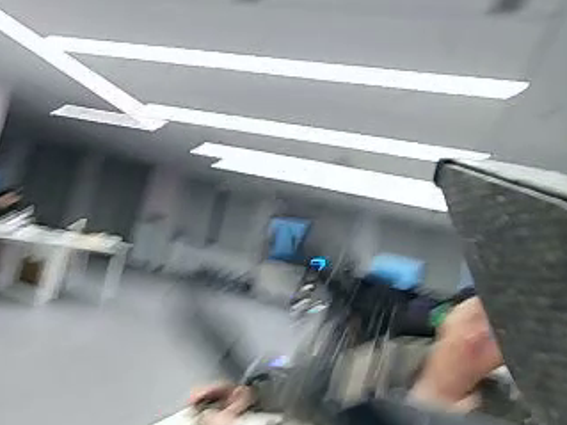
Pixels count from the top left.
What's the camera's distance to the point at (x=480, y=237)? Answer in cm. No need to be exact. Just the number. 10
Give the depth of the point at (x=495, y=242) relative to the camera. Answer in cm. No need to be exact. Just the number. 10
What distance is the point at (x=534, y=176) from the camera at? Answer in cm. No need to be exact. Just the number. 9
